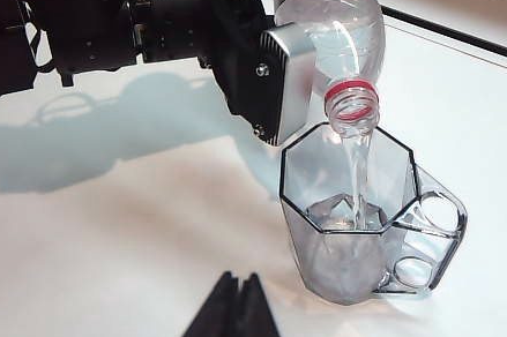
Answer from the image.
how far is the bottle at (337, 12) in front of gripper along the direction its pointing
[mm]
224

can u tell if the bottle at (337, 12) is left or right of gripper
right

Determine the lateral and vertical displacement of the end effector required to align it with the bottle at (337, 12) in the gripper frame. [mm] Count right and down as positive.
31, 39

